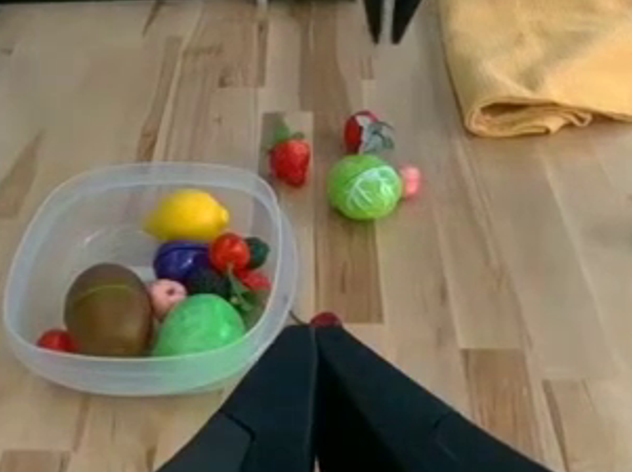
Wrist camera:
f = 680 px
<question>Hey, quick one: is the green ball seen at (364, 189) or the container seen at (85, 231) the smaller object in real life?</question>
<answer>The green ball</answer>
<question>For the container seen at (85, 231), the stationary target, which direction must the green ball seen at (364, 189) be moved horizontally in the image?</question>
<answer>Left</answer>
<question>To reach the green ball seen at (364, 189), which way would the yellow cloth seen at (570, 47) need to slide across the image, right or left?</question>
<answer>Left</answer>
